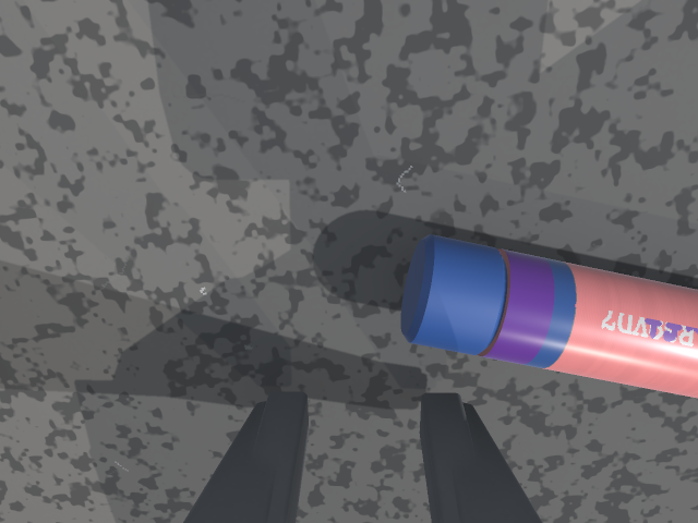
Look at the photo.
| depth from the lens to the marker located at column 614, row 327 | 7 cm |
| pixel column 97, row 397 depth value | 10 cm |
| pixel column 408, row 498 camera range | 11 cm |
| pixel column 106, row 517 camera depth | 11 cm |
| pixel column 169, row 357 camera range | 10 cm |
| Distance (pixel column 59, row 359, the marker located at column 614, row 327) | 9 cm |
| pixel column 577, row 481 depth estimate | 10 cm |
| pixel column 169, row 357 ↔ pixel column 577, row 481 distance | 8 cm |
